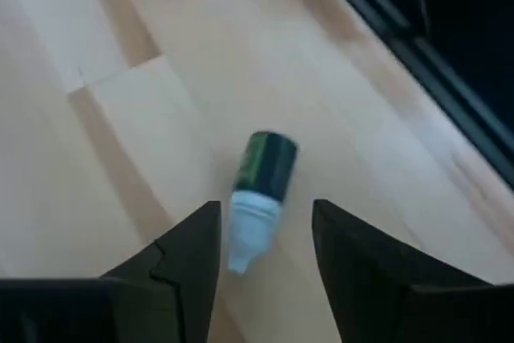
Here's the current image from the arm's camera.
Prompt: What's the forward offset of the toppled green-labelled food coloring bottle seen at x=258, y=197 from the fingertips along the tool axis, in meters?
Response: 0.007 m more.

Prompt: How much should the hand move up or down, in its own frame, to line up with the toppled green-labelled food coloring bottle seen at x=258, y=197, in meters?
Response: Just 0.004 m up.

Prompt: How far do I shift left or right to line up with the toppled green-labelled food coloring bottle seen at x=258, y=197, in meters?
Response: Approximately 0.003 m to the left.

